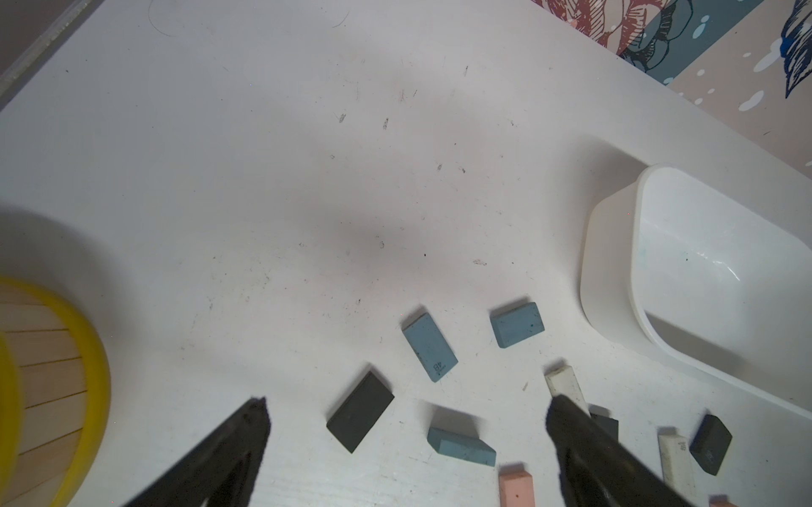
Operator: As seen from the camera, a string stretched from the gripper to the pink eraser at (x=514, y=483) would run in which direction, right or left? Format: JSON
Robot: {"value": "right"}
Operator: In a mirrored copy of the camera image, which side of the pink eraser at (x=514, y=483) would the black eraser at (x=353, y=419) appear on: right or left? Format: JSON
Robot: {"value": "right"}
